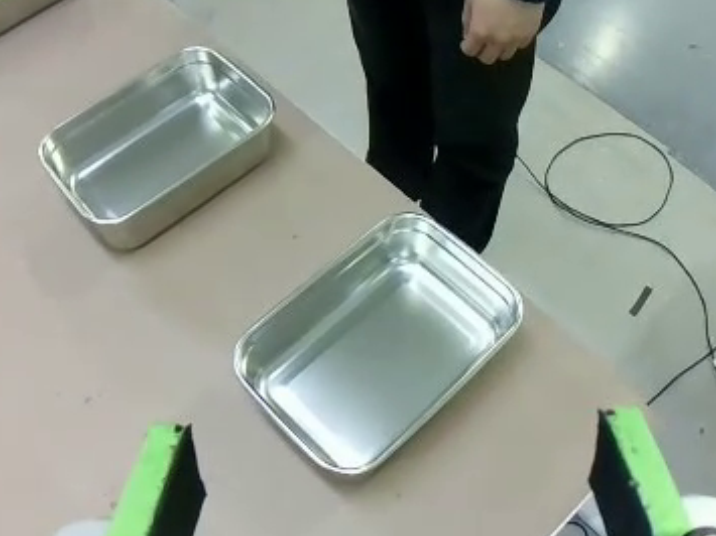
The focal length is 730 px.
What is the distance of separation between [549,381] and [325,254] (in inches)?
7.94

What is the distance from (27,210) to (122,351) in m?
0.18

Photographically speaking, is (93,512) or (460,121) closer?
(93,512)

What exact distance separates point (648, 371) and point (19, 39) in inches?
52.31

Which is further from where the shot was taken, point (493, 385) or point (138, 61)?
point (138, 61)

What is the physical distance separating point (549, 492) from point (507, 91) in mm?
715

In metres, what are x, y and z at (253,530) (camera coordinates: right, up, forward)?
(-0.071, -0.178, 0.470)

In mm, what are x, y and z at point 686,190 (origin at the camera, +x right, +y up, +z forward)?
(836, 191, 1721)

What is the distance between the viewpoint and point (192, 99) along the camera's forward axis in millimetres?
654

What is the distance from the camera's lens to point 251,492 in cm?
48.4

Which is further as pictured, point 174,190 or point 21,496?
point 174,190

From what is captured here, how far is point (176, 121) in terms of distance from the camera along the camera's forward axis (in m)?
0.64

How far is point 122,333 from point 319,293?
0.16 meters

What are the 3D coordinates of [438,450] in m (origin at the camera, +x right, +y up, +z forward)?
(0.057, -0.129, 0.502)

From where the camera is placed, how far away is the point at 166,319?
553mm

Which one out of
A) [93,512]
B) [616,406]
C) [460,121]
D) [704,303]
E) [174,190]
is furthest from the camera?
[704,303]

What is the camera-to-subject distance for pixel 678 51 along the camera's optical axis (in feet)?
6.54

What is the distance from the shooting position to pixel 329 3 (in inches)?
81.25

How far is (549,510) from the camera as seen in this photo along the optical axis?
1.569 ft

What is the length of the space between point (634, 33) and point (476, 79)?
1274 mm

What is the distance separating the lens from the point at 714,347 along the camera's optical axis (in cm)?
148.8

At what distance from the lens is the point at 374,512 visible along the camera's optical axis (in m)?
0.48

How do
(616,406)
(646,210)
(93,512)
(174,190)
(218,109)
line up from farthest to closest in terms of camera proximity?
(646,210), (218,109), (174,190), (616,406), (93,512)
